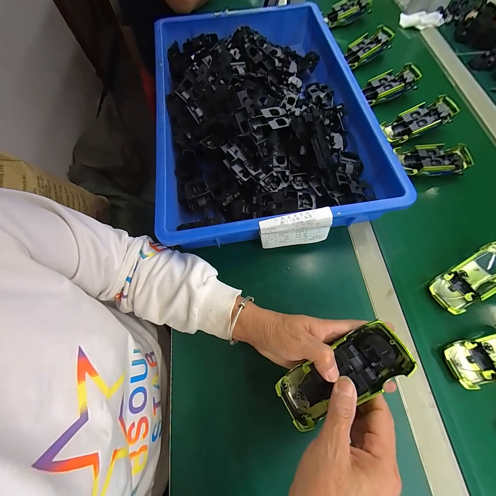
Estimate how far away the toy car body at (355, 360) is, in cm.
22.8
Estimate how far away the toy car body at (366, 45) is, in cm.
55.4
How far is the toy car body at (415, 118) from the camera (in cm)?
44.6
